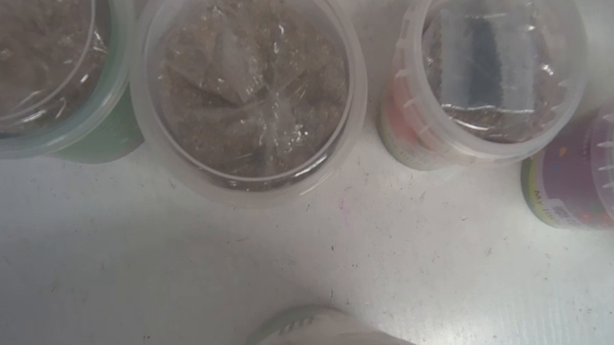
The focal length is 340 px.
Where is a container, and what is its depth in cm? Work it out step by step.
Location: (490, 57)
Endpoints: (396, 45), (583, 90)
Span in the image = √((583 − 396)² + (90 − 45)²) = 192 px
Physical span ≈ 7.3 cm
Depth = focal length × physical span ÷ span in the image = 340 × 7.3 ÷ 192 = 12.9 cm
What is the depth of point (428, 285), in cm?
18.6
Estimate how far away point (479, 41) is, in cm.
13.5
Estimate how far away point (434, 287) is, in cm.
18.6
